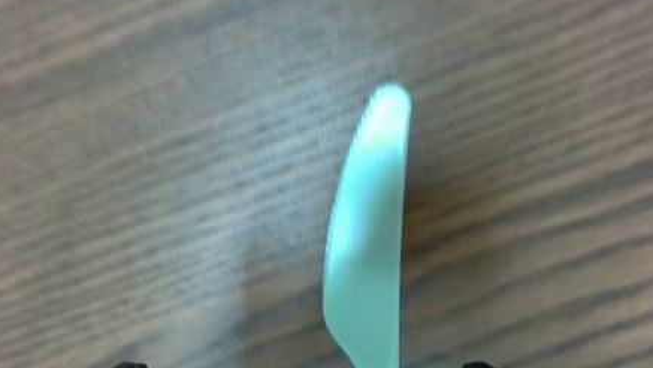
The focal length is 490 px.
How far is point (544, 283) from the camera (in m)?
0.137
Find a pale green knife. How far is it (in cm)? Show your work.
Location: (363, 247)
Edge pixels: (325, 280), (399, 281)
Size in pixels = √((399 − 325)² + (281 − 280)²) = 74 px
True size ≈ 2.2 cm
Depth = focal length × true size / size in pixels = 490 × 2.2 / 74 = 14.6 cm
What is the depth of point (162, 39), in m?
0.146
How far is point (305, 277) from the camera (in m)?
0.145
